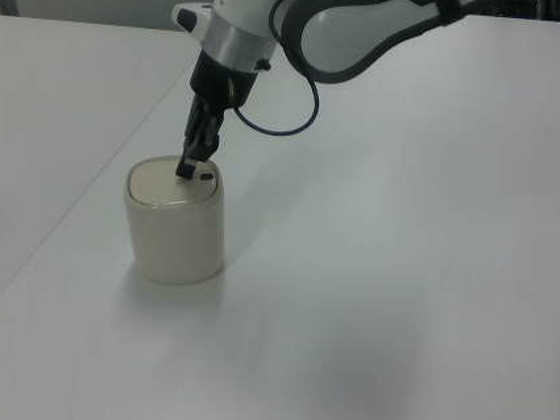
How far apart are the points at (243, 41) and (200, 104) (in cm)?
12.8
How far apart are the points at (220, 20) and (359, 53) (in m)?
0.179
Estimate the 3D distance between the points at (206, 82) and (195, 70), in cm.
2.6
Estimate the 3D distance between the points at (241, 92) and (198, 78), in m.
0.054
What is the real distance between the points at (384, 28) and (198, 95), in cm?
25.2
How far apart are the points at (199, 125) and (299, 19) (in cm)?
22.1
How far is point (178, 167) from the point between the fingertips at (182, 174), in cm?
1.7
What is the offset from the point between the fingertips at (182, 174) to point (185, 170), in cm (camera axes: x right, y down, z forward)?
0.4, -0.4, -2.0
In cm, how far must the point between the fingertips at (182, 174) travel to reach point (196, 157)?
5.9
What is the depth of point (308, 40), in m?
0.800
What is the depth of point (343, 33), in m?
0.789
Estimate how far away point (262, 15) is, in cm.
88.7
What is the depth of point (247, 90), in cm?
95.6
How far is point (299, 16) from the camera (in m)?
0.804
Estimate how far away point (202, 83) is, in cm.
95.1
